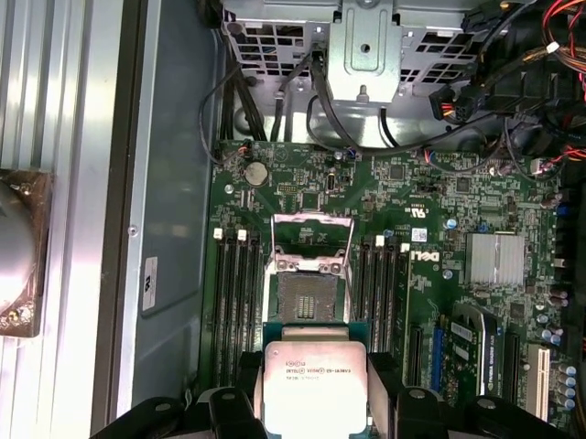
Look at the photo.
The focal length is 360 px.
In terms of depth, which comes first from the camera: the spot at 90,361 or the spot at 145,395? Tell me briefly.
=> The spot at 145,395 is closer.
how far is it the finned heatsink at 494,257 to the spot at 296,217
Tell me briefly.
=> approx 6.9 inches
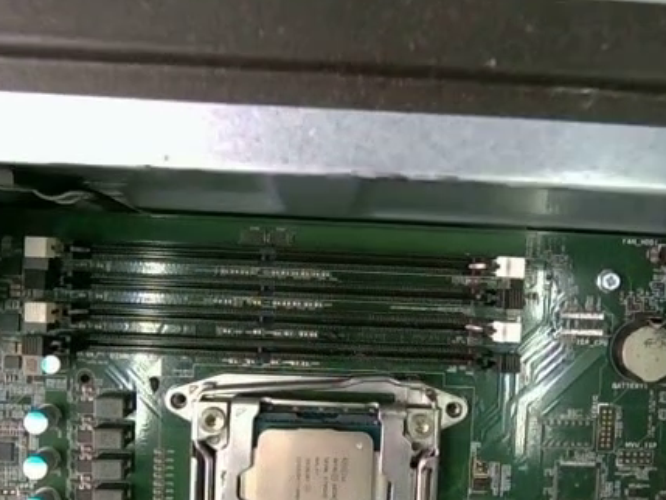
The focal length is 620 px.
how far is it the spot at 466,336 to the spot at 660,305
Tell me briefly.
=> approx 2.8 inches
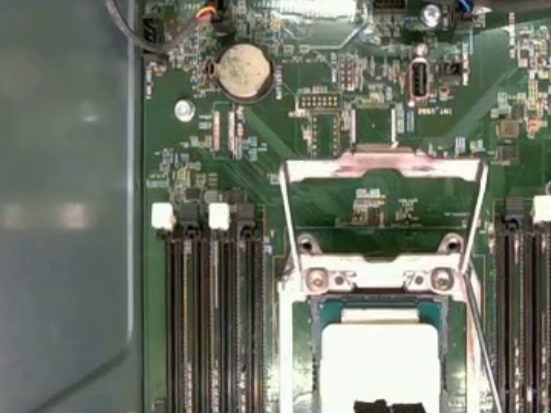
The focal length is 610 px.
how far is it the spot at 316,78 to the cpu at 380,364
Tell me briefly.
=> approx 4.3 inches
